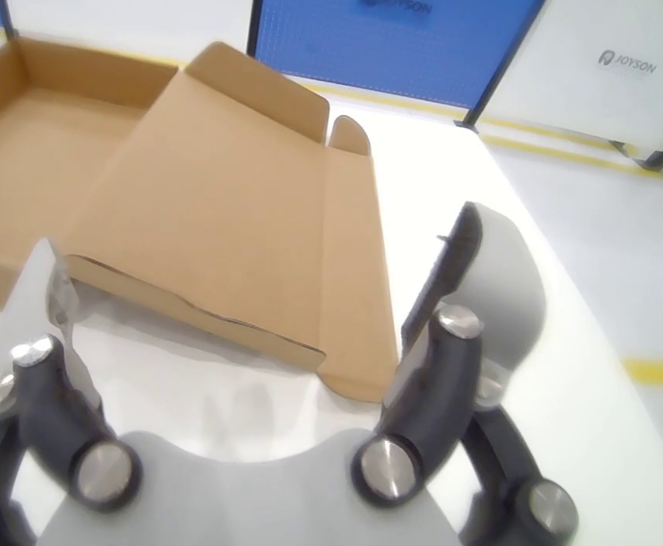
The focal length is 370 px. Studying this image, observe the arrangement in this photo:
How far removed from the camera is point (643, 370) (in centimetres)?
170.8

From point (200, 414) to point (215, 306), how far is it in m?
0.07

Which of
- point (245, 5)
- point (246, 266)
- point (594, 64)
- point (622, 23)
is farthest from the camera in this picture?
point (594, 64)

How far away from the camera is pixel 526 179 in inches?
93.62

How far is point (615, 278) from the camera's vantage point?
2024mm

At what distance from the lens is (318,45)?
2104 mm

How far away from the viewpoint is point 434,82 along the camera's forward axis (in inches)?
94.24

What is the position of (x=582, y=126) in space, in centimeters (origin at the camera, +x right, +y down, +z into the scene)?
(173.4, -101.3, 277.4)

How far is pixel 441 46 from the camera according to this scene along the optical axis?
86.71 inches

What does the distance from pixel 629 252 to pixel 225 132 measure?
8.114ft

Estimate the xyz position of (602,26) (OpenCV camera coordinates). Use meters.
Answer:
(1.589, -1.422, 2.218)

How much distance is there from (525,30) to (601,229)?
1.20 m

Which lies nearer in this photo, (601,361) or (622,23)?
(601,361)

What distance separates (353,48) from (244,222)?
2.25 meters

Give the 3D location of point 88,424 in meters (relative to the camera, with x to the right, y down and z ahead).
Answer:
(-0.045, 0.029, 0.065)

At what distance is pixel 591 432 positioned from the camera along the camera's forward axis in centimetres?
34.2

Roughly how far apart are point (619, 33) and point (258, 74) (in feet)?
9.25

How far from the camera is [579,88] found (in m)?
2.54

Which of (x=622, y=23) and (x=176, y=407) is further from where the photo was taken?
(x=622, y=23)

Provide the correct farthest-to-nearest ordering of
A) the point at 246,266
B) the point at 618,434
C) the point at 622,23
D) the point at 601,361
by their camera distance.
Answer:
the point at 622,23, the point at 601,361, the point at 618,434, the point at 246,266

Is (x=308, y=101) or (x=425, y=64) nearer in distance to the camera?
(x=308, y=101)

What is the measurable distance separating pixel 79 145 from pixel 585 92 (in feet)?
10.18

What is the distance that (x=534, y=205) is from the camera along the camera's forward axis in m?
2.21
